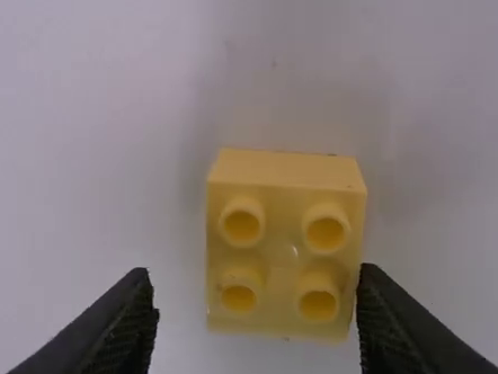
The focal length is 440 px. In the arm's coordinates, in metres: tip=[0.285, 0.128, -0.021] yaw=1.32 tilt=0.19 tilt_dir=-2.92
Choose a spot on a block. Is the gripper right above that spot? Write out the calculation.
Block: at (285, 211)
Spot straight below the gripper: (255, 291)
Offset right in the picture ≈ 0.006 m
Offset up in the picture ≈ 0.021 m
Picture right, in the arm's axes = (cos(yaw), sin(yaw)) = (cos(1.32), sin(1.32)) = (0.248, 0.969)
Picture up, in the arm's axes = (-sin(yaw), cos(yaw)) = (-0.969, 0.248)
Move = offset right × picture right + offset up × picture up = 0.006 × (0.248, 0.969) + 0.021 × (-0.969, 0.248) = (-0.019, 0.011) m
Goal = tip + move = (0.285, 0.128) + (-0.019, 0.011) = (0.266, 0.139) m
Distance to move = √((-0.019)² + 0.011²) = 0.022 m
Lined up (within 0.02 m)? 0.022 ≥ 0.02, so no
